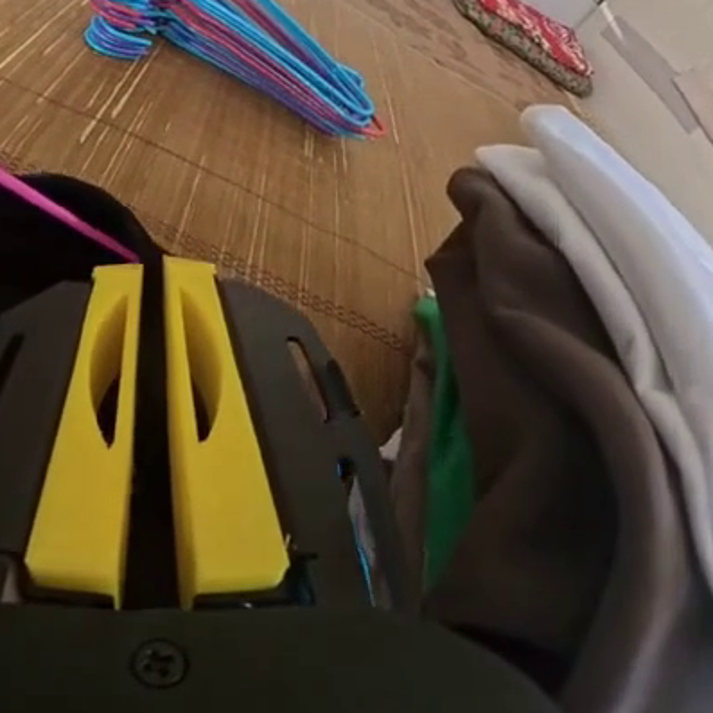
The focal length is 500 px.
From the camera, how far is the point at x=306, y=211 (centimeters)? It's roughly 45.6 centimeters from the lens.
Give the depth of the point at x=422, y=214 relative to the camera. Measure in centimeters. It's about 58.0 centimeters away.
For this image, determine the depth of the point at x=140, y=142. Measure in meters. The point at x=140, y=142 sits about 0.366 meters away.
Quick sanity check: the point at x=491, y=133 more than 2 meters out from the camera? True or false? false
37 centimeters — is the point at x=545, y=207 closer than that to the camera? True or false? true
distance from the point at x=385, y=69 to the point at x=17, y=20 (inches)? My estimate is 23.5 inches.
